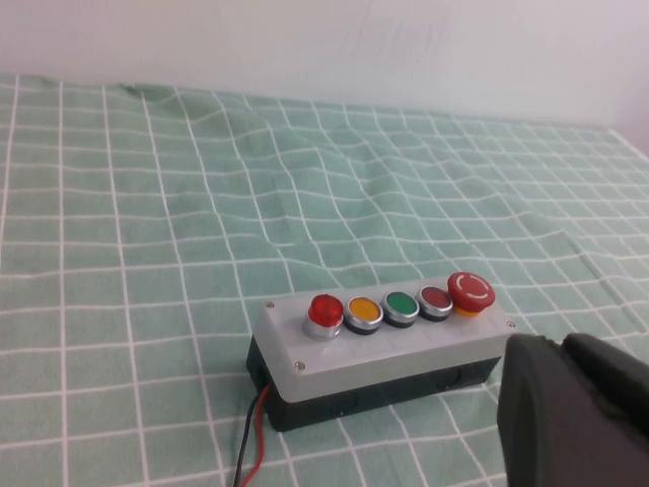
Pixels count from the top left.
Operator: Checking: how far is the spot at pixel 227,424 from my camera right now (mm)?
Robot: Its depth is about 440 mm.
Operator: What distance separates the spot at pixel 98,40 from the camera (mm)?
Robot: I'd estimate 730 mm.
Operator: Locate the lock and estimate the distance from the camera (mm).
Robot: I can't tell, because I don't see any lock.
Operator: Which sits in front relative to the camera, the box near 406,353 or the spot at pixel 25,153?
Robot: The box near 406,353 is the nearer one.
